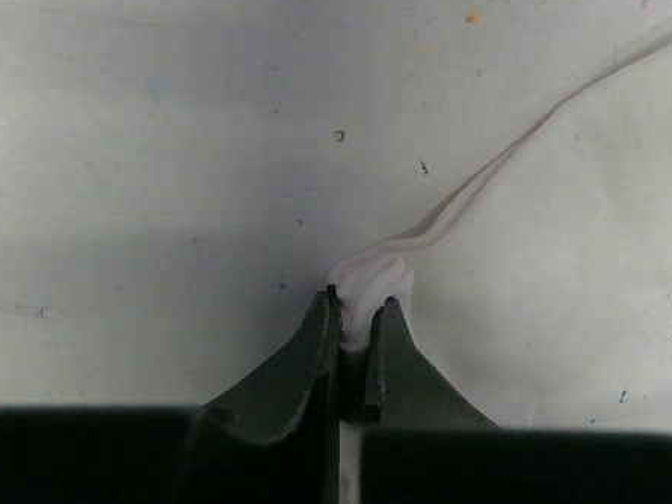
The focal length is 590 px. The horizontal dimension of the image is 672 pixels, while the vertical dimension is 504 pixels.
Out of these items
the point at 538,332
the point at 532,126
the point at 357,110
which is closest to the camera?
the point at 357,110

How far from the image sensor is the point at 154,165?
0.421ft

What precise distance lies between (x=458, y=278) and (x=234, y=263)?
0.065m

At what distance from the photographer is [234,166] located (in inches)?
5.31

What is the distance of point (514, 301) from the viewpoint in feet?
0.600

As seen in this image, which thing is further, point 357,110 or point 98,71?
point 357,110

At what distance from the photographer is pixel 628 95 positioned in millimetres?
166

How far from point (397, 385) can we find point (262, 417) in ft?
0.072

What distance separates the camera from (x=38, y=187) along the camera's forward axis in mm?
122

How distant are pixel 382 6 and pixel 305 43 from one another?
0.065ft

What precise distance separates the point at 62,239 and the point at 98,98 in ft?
0.100

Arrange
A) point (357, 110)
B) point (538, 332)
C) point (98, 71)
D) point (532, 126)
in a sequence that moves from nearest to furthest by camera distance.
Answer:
point (98, 71) → point (357, 110) → point (532, 126) → point (538, 332)

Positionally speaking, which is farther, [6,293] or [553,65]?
[553,65]

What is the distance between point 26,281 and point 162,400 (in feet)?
0.147

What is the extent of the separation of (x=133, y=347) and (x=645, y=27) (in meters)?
0.163

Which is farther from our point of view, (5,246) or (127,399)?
(127,399)

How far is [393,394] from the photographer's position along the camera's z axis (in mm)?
85

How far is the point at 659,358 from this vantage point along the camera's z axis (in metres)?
0.232

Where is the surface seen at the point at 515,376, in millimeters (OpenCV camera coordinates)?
(62, 43, 200)

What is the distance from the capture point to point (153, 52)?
0.119 meters

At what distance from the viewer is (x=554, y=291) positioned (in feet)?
0.616

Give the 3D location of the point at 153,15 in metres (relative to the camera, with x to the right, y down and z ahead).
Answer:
(-0.035, -0.046, 0.116)

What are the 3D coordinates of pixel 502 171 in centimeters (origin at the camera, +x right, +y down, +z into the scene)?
(4.6, -2.3, 16.1)
